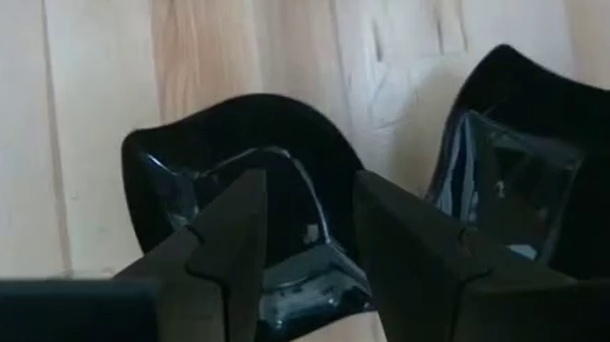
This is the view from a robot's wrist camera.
i need the depth for the held plate @ (x=242, y=156)
Give it in inches. No need to be exact. -> 7 inches
left or right of the gripper, the held plate @ (x=242, y=156)? -> Left
